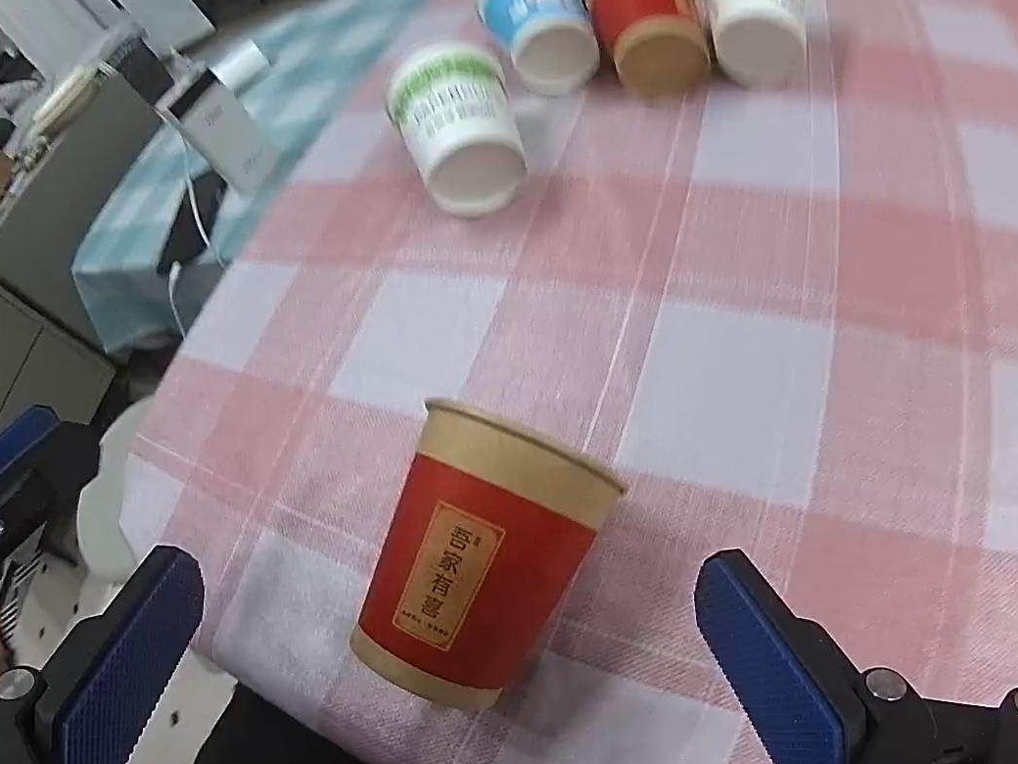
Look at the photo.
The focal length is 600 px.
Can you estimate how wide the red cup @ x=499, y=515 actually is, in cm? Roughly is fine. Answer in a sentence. The width across the red cup @ x=499, y=515 works out to 6 cm.
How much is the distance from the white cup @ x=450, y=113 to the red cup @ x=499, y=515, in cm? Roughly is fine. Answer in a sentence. The white cup @ x=450, y=113 and the red cup @ x=499, y=515 are 21 cm apart.
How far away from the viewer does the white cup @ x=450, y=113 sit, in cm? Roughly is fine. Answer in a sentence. In camera coordinates, the white cup @ x=450, y=113 has a depth of 28 cm.
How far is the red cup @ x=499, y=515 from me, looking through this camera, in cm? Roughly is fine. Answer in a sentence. The camera is separated from the red cup @ x=499, y=515 by 17 cm.
